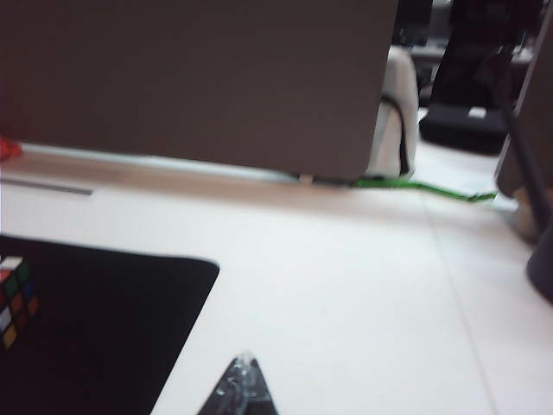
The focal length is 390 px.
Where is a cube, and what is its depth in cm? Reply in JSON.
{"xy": [15, 298], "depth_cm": 34.5}
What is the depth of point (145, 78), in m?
0.647
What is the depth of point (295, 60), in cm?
59.4
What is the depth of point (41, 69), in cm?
67.2
